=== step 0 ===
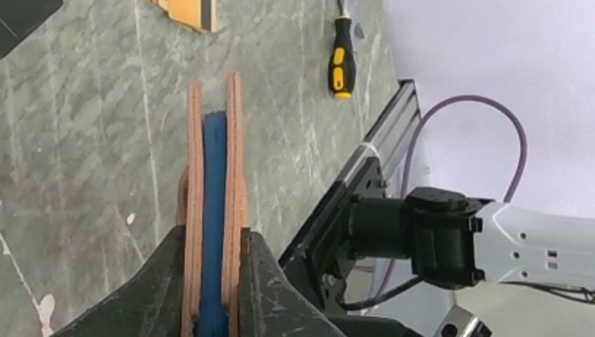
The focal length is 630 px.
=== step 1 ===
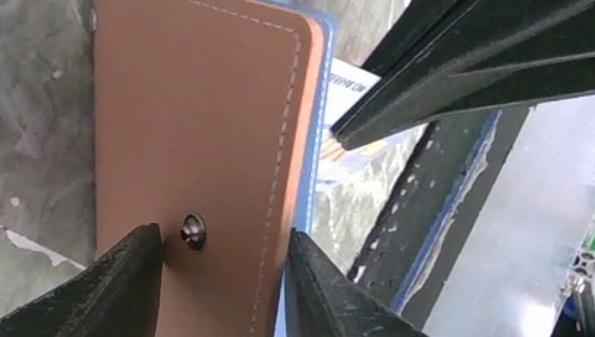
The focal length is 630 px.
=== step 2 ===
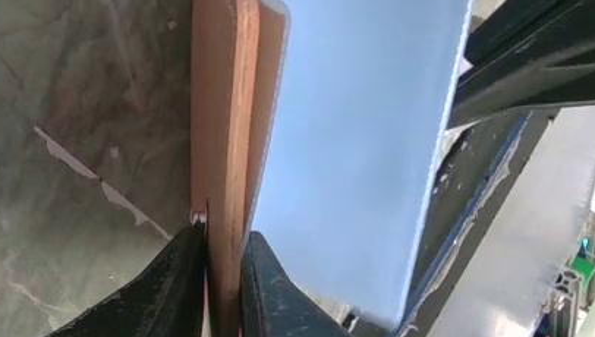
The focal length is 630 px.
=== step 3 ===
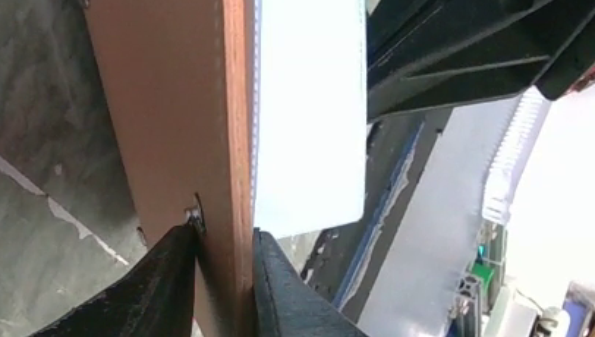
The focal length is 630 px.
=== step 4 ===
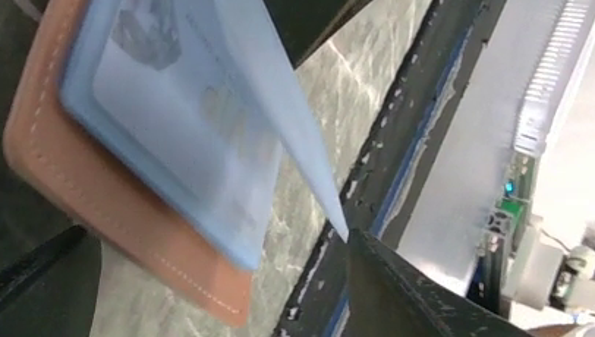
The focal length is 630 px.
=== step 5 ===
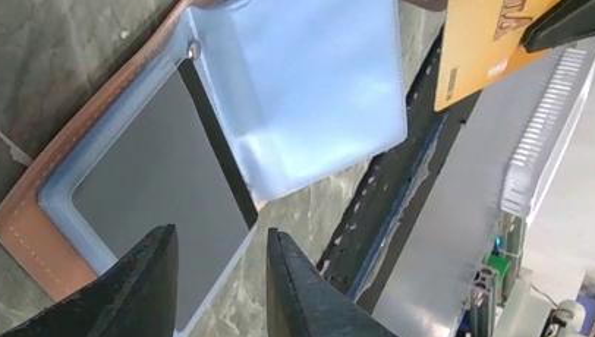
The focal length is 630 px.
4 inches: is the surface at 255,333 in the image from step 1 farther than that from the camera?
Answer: Yes.
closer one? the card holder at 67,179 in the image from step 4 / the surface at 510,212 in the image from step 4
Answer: card holder at 67,179 in the image from step 4
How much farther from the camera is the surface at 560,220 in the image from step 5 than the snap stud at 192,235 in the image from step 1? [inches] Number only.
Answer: 76.4
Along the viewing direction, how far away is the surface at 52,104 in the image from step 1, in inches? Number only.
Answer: 6.6
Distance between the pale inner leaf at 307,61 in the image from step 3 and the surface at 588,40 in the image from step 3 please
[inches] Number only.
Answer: 3.6
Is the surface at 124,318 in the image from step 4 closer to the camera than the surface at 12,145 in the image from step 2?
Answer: No.
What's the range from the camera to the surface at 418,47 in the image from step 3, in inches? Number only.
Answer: 7.2
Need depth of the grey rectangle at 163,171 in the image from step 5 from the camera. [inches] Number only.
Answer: 7.2
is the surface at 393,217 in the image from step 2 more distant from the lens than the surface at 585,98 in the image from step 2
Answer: No.
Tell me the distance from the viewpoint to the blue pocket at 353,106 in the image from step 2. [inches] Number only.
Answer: 6.0
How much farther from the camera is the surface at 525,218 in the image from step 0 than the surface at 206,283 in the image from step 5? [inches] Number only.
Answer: 13.3
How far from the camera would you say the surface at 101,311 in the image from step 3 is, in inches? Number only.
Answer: 3.6
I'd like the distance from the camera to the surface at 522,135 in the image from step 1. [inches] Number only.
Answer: 18.6
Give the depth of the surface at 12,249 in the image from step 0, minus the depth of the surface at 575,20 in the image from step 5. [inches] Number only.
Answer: 3.1
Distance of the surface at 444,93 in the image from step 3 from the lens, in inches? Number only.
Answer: 8.6
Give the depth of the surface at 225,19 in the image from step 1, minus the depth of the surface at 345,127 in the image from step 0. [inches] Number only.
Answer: -22.2
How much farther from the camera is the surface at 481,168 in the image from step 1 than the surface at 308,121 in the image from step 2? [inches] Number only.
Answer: 10.5
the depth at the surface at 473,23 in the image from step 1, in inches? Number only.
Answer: 5.9
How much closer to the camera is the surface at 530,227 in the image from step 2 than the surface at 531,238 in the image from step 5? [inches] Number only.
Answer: 68.5
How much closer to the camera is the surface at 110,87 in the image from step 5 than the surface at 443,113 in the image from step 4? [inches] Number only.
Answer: 10.1
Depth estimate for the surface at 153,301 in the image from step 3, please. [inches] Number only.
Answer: 3.7
